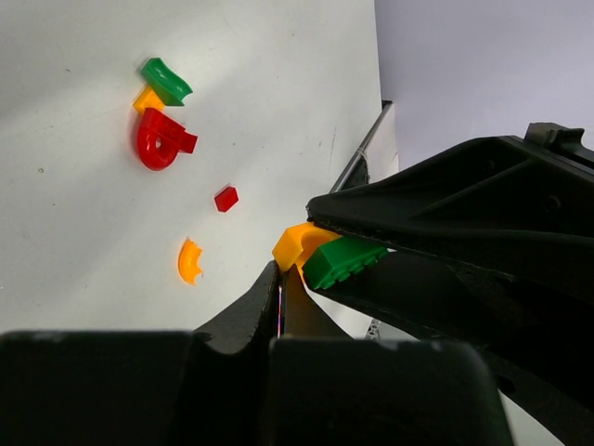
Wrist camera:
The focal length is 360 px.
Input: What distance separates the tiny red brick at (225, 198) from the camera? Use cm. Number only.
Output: 36.5
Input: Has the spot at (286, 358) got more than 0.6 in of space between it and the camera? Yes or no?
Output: yes
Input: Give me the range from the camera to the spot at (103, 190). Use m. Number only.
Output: 0.258
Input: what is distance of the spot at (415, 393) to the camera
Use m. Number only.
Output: 0.030
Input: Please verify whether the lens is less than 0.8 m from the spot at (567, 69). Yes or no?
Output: yes
